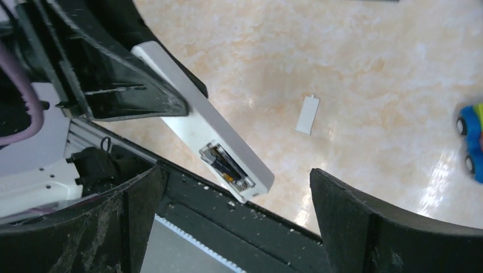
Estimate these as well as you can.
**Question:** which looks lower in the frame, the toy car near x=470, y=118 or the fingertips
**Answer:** The fingertips.

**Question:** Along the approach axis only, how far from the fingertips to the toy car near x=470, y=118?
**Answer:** 12.4 centimeters.

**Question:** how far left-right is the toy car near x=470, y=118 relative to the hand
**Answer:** 27.6 centimeters to the right.

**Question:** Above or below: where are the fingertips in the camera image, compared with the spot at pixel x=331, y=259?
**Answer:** Above.

